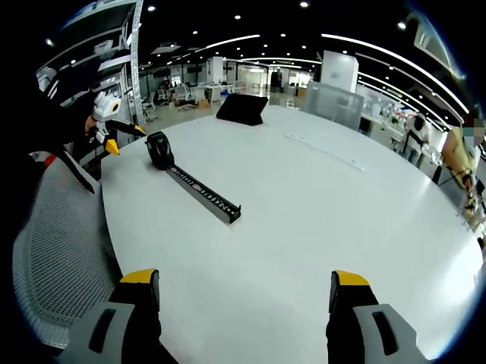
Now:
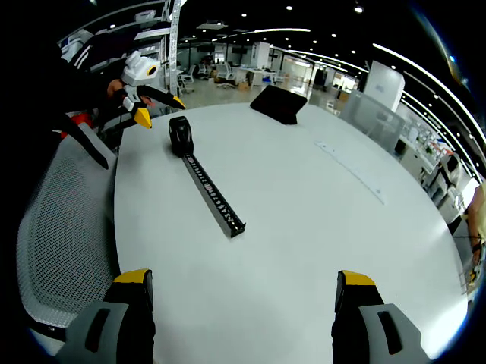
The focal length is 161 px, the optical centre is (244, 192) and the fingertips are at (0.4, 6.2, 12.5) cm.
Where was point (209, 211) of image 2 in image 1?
[202, 206]
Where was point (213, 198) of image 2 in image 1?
[204, 194]
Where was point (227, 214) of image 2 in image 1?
[221, 204]
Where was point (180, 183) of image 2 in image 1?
[167, 190]
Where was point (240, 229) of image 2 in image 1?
[237, 213]
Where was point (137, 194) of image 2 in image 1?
[127, 208]
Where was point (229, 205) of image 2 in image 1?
[221, 196]
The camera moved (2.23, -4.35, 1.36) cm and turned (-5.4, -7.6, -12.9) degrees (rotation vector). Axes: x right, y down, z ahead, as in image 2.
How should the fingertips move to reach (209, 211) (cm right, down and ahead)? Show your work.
Same point in image 1: (202, 206)
Lens distortion: small
Without the rotation = (202, 206) rotated by (5.4, 7.6, 12.9) degrees = (224, 184)
Shift in y = 184 - 211 = -27 px
Pixels from centre = 184 - 192 = -8 px
Depth = (focal length * move down - pixels from centre * move ahead) / shift = (161 * (-4.35) - (-8) * 1.36) / (-27) = (-700.35 - (-10.88)) / (-27) = -689.47 / (-27) = 25.5 cm
Right of the camera = (x - centre x) * depth / focal length = (209 - 244) * 25.5 / 161 = -5.5 cm
Down from the camera = (y - centre y) * depth / focal length = (211 - 192) * 25.5 / 161 = 3.0 cm
From the fingertips = (right, down, depth) - fingertips = (-5.5, 3.0, 25.5) - (0.4, 6.2, 12.5) = (-5.9, -3.2, 13.0) cm
If I closed now, would that point be between the fingertips? no
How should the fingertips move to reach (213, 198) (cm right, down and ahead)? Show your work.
Same point in image 1: (204, 194)
Lens distortion: small
Without the rotation = (204, 194) rotated by (5.4, 7.6, 12.9) degrees = (228, 173)
Shift in y = 173 - 198 = -25 px
Pixels from centre = 173 - 192 = -19 px
Depth = (focal length * move down - pixels from centre * move ahead) / shift = (161 * (-4.35) - (-19) * 1.36) / (-25) = (-700.35 - (-25.84)) / (-25) = -674.51 / (-25) = 27.0 cm
Right of the camera = (x - centre x) * depth / focal length = (213 - 244) * 27.0 / 161 = -5.2 cm
Down from the camera = (y - centre y) * depth / focal length = (198 - 192) * 27.0 / 161 = 1.0 cm
From the fingertips = (right, down, depth) - fingertips = (-5.2, 1.0, 27.0) - (0.4, 6.2, 12.5) = (-5.6, -5.2, 14.5) cm
If I closed now, would that point be between the fingertips? no
